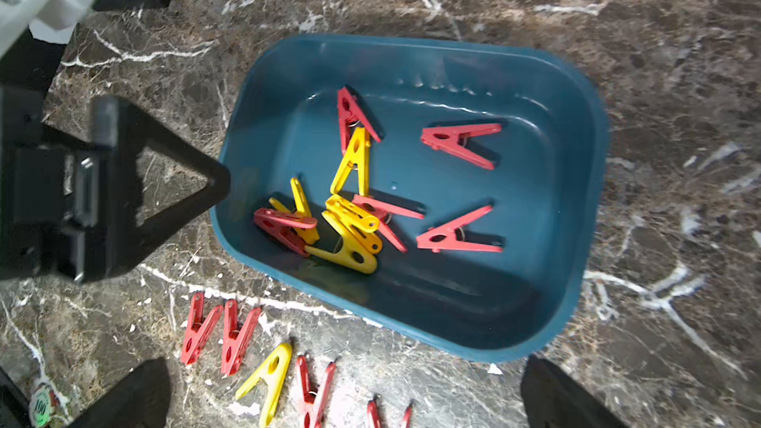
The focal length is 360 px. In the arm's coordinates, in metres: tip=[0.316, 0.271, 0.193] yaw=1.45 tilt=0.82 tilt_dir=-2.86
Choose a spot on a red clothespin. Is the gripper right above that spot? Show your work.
Red clothespin: pixel (448, 139)
Where the gripper would land: (425, 325)
Gap right in the picture ≈ 0.015 m
Gap up in the picture ≈ 0.118 m
Picture right, in the arm's axes = (cos(yaw), sin(yaw)) = (cos(1.45), sin(1.45)) = (0.121, 0.993)
Picture up, in the arm's axes = (-sin(yaw), cos(yaw)) = (-0.993, 0.121)
Move = gap right × picture right + gap up × picture up = 0.015 × (0.121, 0.993) + 0.118 × (-0.993, 0.121) = (-0.115, 0.029) m
Goal = tip + move = (0.316, 0.271) + (-0.115, 0.029) = (0.201, 0.300) m
Length of the move = √((-0.115)² + 0.029²) = 0.119 m
Lined up (within 0.02 m)? 0.119 ≥ 0.02, so no
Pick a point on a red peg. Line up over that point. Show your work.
Red peg: pixel (197, 328)
Where the gripper would land: (425, 325)
Gap right in the picture ≈ -0.217 m
Gap up in the picture ≈ -0.018 m
Picture right, in the arm's axes = (cos(yaw), sin(yaw)) = (cos(1.45), sin(1.45)) = (0.121, 0.993)
Picture up, in the arm's axes = (-sin(yaw), cos(yaw)) = (-0.993, 0.121)
Move = gap right × picture right + gap up × picture up = -0.217 × (0.121, 0.993) + (-0.018) × (-0.993, 0.121) = (-0.008, -0.218) m
Goal = tip + move = (0.316, 0.271) + (-0.008, -0.218) = (0.308, 0.053) m
Length of the move = √((-0.008)² + (-0.218)²) = 0.218 m
Already lined up (within 0.02 m)? 0.218 ≥ 0.02, so no
